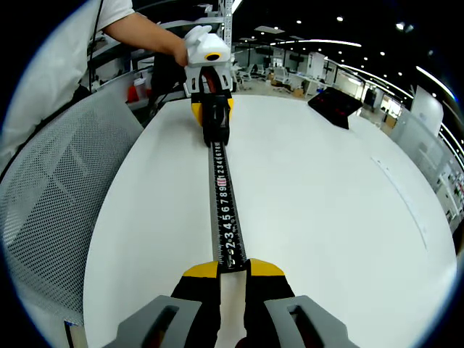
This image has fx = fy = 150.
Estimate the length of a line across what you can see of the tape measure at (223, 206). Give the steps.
True size ~ 2.7 cm
Edges: (211, 209), (236, 204)
Size in the image = sqrt((236 - 211)**2 + (209 - 204)**2) = 25 px
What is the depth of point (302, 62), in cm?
394.8
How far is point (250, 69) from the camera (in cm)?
442.5
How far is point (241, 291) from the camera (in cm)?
11.1
